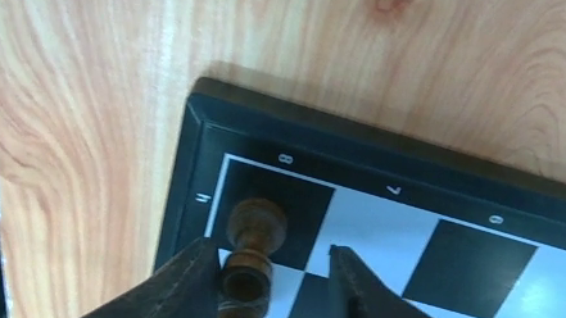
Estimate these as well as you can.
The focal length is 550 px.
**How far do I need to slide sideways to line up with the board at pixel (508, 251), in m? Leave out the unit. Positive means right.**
+0.070

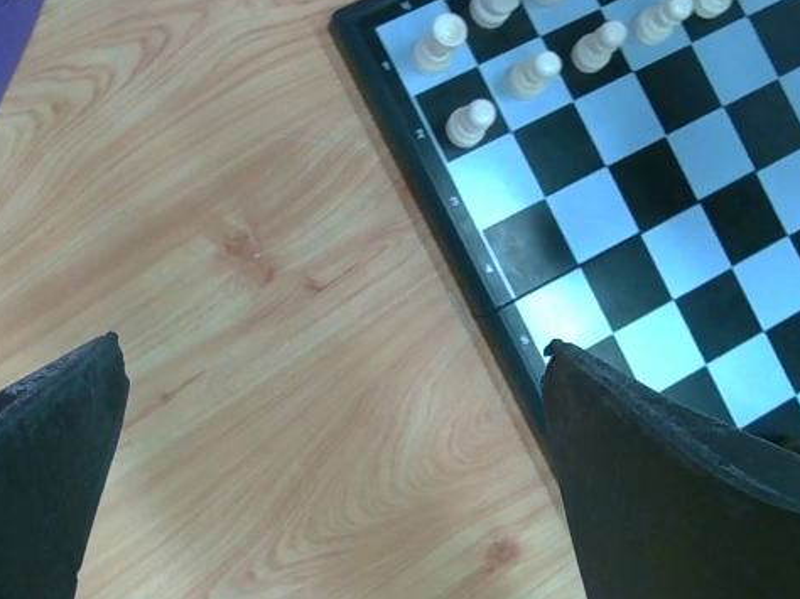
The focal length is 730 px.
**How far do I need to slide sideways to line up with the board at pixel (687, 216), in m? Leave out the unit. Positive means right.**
+0.153

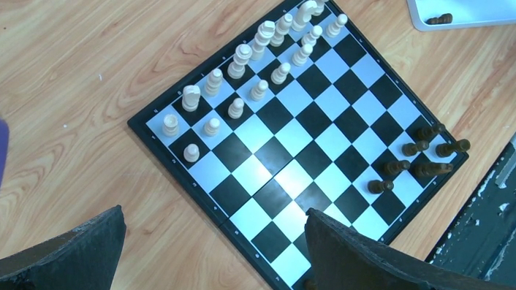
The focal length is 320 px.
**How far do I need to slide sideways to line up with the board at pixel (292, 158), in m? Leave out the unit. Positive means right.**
+0.082

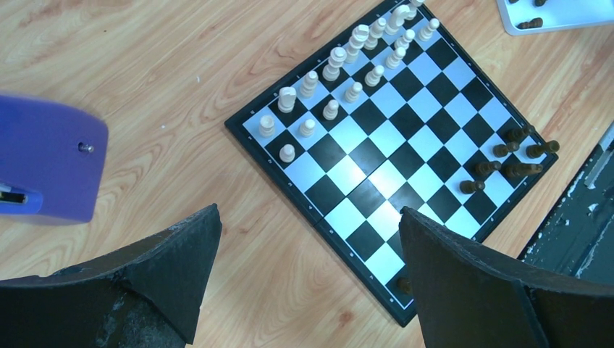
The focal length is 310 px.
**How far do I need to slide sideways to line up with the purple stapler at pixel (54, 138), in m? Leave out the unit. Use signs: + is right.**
-0.209

